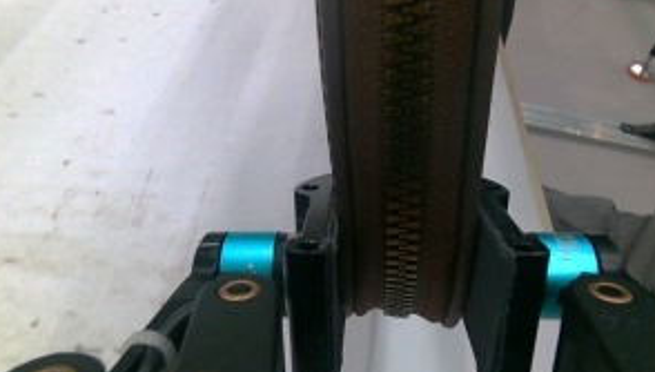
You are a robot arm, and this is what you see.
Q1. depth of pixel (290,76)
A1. 24.9 centimetres

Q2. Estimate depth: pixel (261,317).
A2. 6.7 centimetres

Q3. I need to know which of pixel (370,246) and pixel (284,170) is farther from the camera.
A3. pixel (284,170)

